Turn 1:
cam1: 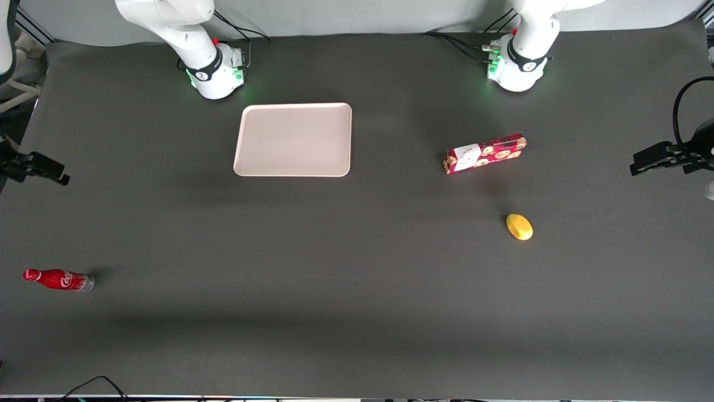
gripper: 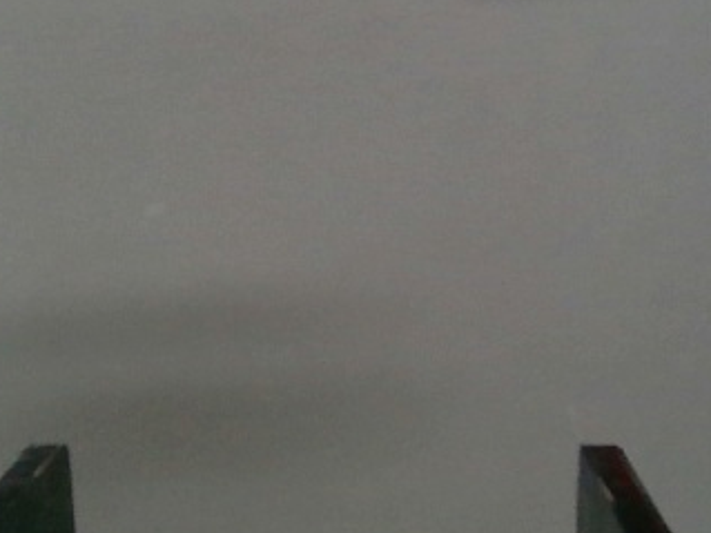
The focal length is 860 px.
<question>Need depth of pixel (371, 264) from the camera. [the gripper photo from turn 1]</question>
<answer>543 millimetres</answer>
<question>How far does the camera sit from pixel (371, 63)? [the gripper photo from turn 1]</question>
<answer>514 millimetres</answer>
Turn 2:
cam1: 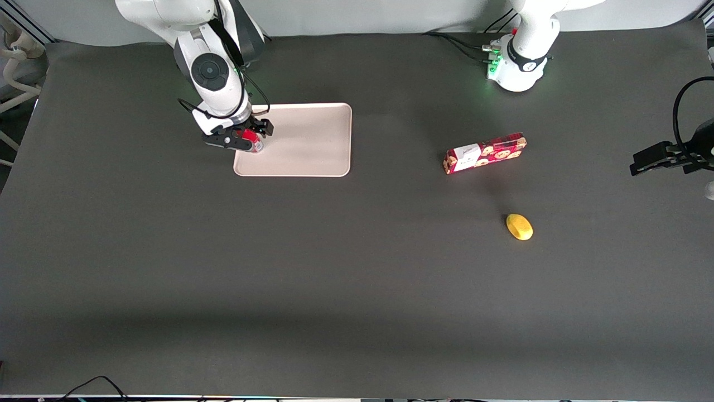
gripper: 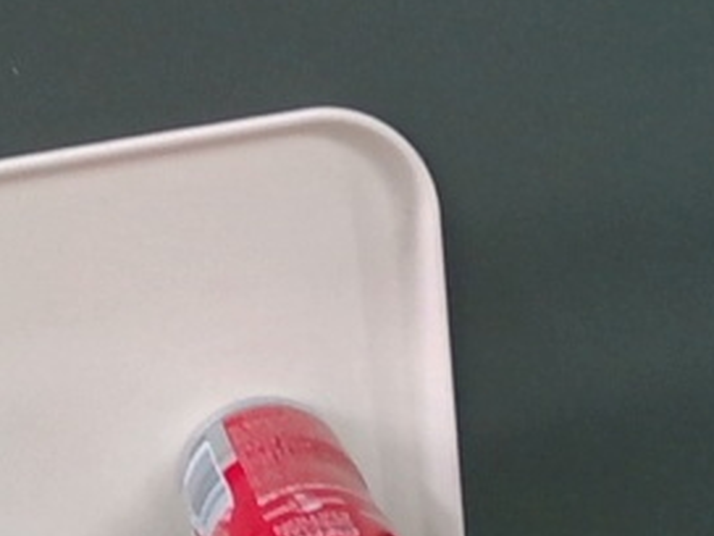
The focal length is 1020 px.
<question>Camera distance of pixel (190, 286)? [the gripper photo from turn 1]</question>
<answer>544 millimetres</answer>
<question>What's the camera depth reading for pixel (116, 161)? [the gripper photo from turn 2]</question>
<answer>281 millimetres</answer>
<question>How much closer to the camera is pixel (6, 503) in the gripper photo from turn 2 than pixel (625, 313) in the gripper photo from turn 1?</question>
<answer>263 millimetres</answer>
